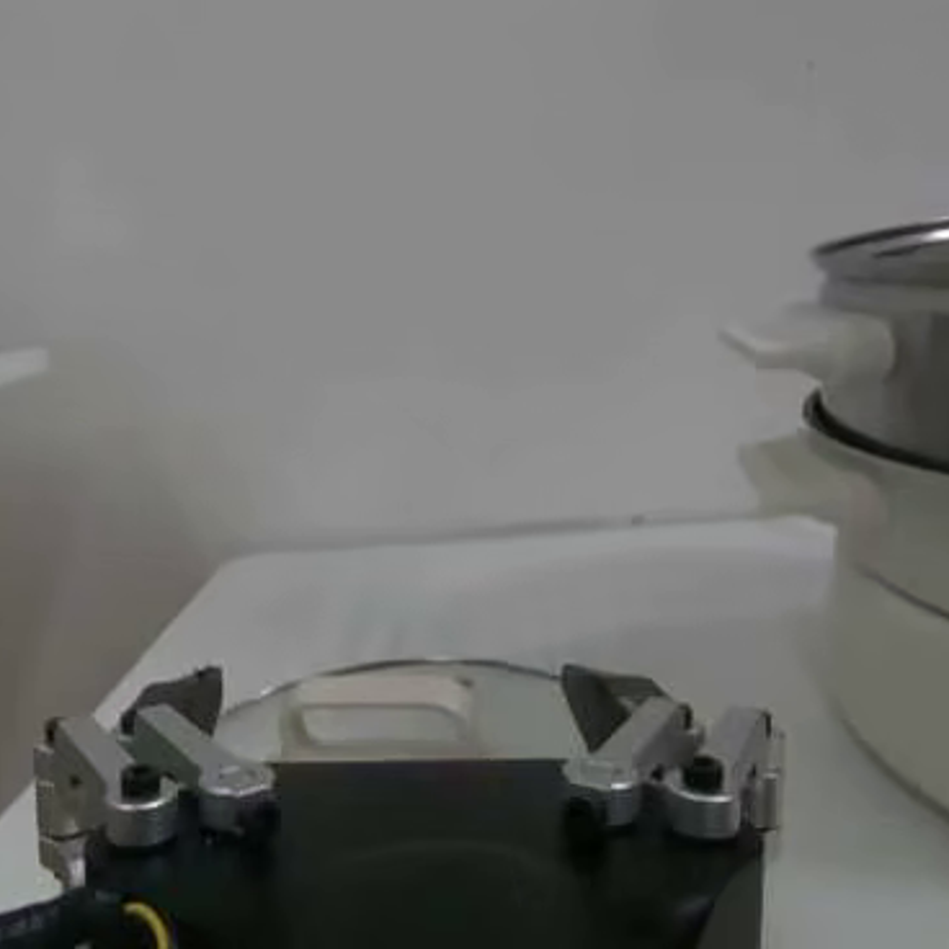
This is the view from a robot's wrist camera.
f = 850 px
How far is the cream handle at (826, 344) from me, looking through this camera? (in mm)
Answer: Approximately 312mm.
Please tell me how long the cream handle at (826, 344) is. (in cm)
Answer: My estimate is 6.8cm.
